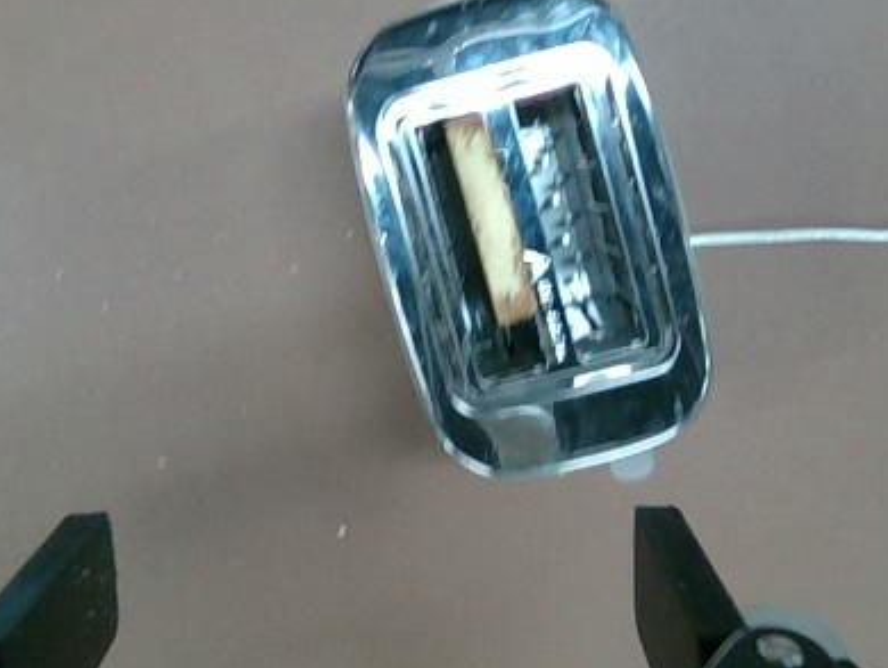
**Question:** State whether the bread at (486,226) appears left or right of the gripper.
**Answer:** Right.

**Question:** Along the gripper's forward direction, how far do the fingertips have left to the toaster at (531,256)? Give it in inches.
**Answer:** 11.4 inches.

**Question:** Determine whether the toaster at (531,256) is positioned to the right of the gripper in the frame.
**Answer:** Yes.

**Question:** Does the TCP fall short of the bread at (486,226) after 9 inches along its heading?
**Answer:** Yes.

